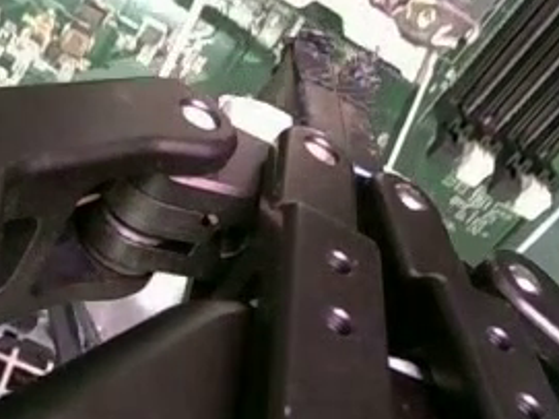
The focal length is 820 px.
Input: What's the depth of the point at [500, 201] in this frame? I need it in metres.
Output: approx. 0.226 m
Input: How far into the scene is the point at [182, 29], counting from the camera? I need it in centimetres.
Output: approx. 21.5 cm
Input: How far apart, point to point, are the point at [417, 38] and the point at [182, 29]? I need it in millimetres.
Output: approx. 62 mm
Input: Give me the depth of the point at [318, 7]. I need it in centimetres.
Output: approx. 20.9 cm
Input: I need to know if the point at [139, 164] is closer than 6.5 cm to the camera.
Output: no
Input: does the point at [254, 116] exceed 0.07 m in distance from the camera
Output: yes
